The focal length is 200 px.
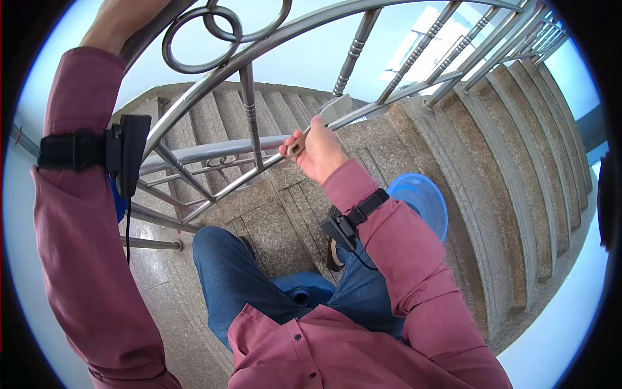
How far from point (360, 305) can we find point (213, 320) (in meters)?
0.348

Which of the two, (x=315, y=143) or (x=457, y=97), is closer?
(x=315, y=143)

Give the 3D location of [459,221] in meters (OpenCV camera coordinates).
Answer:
(0.688, 0.093, 0.724)

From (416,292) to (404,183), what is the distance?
0.584 meters

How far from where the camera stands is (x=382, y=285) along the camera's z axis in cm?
33.8

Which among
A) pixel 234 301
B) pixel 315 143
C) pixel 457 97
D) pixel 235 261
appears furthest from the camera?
pixel 457 97

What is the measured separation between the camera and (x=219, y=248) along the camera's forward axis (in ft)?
1.378

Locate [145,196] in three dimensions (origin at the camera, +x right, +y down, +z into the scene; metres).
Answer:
(-1.476, -0.045, 1.330)

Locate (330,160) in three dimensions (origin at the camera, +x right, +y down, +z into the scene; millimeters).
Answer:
(34, -65, 315)

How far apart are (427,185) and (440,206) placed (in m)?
0.113

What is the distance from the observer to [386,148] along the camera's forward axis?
0.850m

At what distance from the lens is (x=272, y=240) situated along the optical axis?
95.2 centimetres

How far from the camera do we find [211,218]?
3.579 ft

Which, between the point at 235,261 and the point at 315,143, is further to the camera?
the point at 235,261

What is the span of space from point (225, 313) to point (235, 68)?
48.1cm

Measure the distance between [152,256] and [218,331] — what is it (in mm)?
1350

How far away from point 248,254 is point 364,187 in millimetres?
340

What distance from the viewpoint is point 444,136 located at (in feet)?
2.547

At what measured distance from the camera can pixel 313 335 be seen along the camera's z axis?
0.275 metres

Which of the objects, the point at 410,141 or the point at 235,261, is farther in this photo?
the point at 410,141

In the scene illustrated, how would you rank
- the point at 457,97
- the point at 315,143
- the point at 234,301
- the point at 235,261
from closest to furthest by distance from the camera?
the point at 315,143
the point at 234,301
the point at 235,261
the point at 457,97

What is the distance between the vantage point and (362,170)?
0.298 meters

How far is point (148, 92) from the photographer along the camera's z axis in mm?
1359
